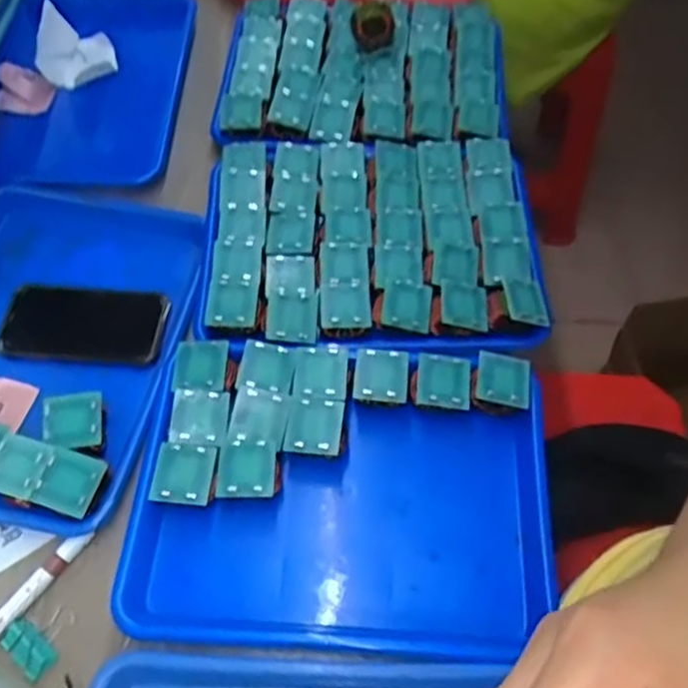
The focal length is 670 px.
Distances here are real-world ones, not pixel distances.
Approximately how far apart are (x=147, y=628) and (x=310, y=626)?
0.120 m

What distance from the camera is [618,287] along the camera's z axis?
4.779ft

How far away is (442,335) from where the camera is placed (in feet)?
2.026

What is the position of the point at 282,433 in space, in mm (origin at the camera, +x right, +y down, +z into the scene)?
(-50, 73, 551)

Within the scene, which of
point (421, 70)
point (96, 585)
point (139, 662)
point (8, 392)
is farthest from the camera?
point (421, 70)

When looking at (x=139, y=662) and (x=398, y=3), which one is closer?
(x=139, y=662)

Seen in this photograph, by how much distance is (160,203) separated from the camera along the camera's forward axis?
74.7cm

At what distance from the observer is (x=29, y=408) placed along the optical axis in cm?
61.5

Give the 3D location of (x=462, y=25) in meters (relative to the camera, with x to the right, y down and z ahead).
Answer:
(0.158, -0.424, 0.887)

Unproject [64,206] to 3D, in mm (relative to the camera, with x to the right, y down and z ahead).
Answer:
(-298, -147, 722)

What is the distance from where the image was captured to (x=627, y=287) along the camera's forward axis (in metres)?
1.455

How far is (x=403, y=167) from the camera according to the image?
0.721m

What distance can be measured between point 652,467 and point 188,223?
1.936 ft

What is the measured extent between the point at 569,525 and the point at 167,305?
0.511 metres

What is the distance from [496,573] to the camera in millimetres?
533

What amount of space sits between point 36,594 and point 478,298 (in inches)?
17.51

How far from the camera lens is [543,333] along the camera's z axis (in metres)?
0.616

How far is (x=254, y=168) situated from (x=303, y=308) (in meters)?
0.184

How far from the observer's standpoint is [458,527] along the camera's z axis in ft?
1.820

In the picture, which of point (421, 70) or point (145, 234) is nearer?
point (145, 234)

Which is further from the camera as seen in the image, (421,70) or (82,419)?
(421,70)

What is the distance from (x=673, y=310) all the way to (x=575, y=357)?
0.529m

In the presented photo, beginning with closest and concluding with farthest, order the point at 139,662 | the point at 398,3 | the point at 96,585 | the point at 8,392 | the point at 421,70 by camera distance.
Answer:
the point at 139,662 → the point at 96,585 → the point at 8,392 → the point at 421,70 → the point at 398,3
